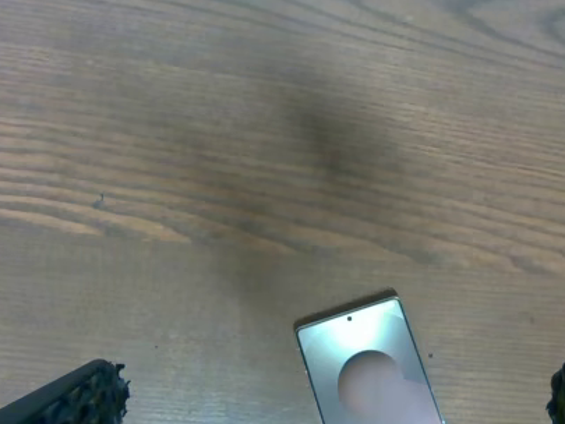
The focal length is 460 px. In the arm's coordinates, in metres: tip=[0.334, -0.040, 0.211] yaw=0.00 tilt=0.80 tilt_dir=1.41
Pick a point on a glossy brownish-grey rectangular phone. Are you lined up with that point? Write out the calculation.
Glossy brownish-grey rectangular phone: at (384, 423)
Spot straight below the gripper: (283, 385)
Gap right in the picture ≈ 0.065 m
Gap up in the picture ≈ -0.022 m
Picture right, in the arm's axes = (cos(yaw), sin(yaw)) = (cos(0.00), sin(0.00)) = (1.000, 0.000)
Picture up, in the arm's axes = (-sin(yaw), cos(yaw)) = (0.000, 1.000)
Move = gap right × picture right + gap up × picture up = 0.065 × (1.000, 0.000) + (-0.022) × (0.000, 1.000) = (0.065, -0.022) m
Goal = tip + move = (0.334, -0.040) + (0.065, -0.022) = (0.399, -0.062) m
Distance to move = √(0.065² + (-0.022)²) = 0.069 m
Lined up (within 0.02 m)? 0.069 ≥ 0.02, so no
